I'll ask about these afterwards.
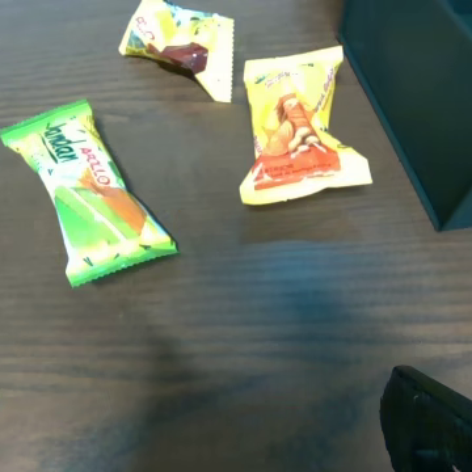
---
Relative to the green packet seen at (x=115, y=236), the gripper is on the right.
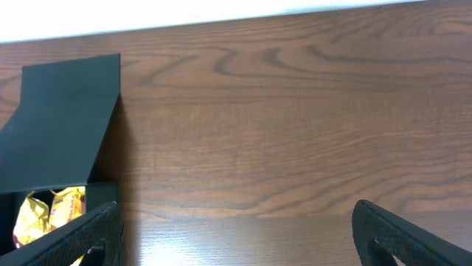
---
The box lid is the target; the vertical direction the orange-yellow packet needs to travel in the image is up.
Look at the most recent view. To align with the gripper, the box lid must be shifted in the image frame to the right.
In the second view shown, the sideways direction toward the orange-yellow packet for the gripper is left.
